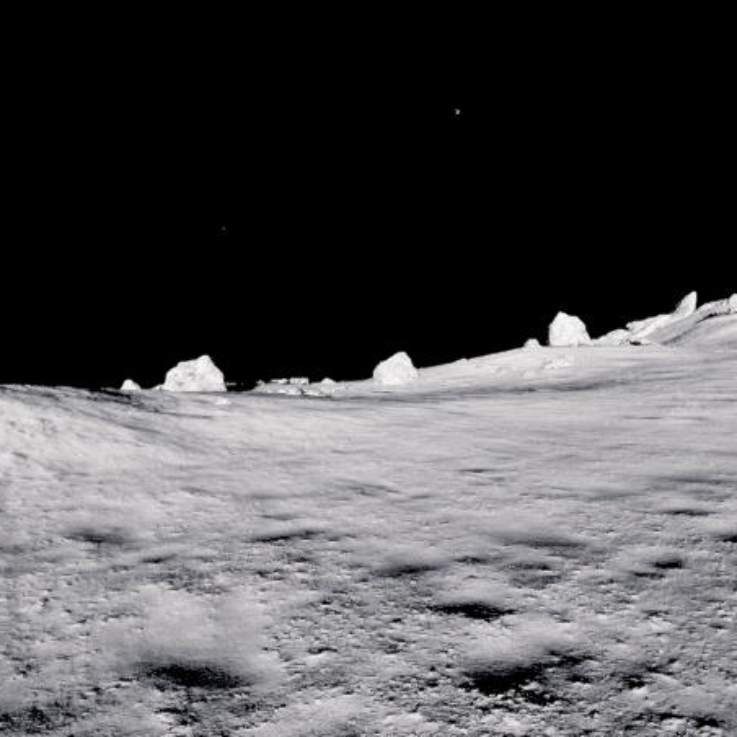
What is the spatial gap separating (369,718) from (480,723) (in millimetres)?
714

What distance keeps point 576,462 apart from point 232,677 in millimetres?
8388

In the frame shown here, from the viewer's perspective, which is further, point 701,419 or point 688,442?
point 701,419

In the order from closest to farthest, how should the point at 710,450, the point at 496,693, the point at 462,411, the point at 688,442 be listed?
the point at 496,693
the point at 710,450
the point at 688,442
the point at 462,411

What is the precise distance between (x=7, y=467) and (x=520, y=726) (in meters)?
11.0

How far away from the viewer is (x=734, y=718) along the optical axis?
280 cm

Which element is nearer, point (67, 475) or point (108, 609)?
point (108, 609)

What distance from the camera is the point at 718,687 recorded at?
3.12m

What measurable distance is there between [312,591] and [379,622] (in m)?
1.00

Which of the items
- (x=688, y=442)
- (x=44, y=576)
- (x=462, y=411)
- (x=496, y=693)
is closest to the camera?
(x=496, y=693)

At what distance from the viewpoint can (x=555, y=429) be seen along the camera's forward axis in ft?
46.8

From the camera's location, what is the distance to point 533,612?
4.39 meters

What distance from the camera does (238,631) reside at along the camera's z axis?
4.45 meters

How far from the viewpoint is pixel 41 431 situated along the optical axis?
12.8 meters

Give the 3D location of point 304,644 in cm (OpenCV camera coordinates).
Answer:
(-52, 229, 415)

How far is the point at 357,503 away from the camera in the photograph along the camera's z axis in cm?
855

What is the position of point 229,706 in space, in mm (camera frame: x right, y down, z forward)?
(-943, 2318, 3428)

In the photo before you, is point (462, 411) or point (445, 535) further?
point (462, 411)

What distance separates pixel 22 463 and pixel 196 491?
4.07 metres

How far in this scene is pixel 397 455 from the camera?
39.2 feet

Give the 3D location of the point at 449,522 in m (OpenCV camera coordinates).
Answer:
(1.16, 2.22, 7.15)

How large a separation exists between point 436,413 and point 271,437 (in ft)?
20.8

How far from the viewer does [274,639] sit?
426 cm
